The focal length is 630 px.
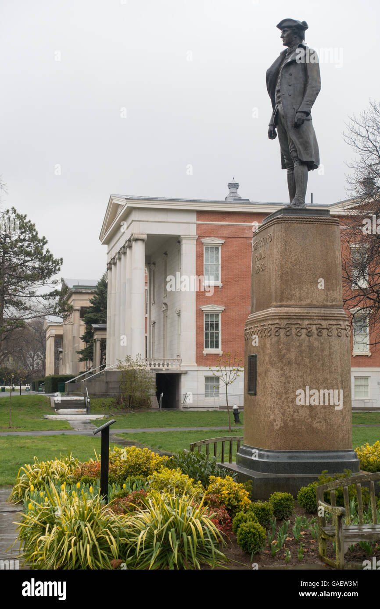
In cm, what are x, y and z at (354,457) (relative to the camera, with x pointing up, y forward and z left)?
(-201, 831, -216)

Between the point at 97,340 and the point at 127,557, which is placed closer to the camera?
the point at 127,557

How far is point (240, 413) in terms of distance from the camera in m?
33.4

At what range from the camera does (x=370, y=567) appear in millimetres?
5805

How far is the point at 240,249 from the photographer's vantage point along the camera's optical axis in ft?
137

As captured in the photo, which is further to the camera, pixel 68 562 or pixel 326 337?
pixel 326 337

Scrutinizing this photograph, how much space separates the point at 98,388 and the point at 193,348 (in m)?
6.58

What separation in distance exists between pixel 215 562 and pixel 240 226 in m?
36.6

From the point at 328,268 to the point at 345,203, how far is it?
27049 millimetres

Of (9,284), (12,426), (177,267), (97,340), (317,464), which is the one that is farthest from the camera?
(97,340)

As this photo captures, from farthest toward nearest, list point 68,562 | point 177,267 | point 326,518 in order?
1. point 177,267
2. point 326,518
3. point 68,562

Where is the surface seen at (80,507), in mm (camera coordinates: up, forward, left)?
(-1995, 6223, 1080)

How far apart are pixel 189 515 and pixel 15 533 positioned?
2.45 metres

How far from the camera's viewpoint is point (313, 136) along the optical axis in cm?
935

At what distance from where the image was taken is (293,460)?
8062 mm

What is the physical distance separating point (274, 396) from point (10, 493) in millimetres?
4703

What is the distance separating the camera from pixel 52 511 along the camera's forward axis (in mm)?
6539

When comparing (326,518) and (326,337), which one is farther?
(326,337)

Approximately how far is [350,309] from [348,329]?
917 inches

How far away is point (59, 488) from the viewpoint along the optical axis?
8.38 metres

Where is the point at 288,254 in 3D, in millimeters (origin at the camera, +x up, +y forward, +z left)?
(683, 8609, -1346)

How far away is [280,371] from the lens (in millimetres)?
8234

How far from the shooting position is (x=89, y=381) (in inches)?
1586
